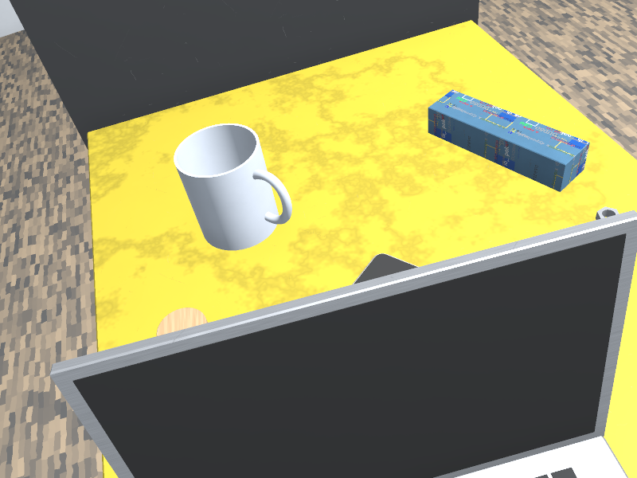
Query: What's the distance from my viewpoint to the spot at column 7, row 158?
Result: It's 204.3 cm away.
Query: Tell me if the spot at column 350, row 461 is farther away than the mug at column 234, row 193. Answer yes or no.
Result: No
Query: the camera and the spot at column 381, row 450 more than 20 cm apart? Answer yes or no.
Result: Yes
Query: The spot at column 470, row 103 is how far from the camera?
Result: Roughly 72.0 cm from the viewpoint.
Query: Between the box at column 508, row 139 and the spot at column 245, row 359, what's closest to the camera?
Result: The spot at column 245, row 359 is closer to the camera.
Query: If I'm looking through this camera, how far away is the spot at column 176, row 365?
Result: Somewhere near 32.6 cm.
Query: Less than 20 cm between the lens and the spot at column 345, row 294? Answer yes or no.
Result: No
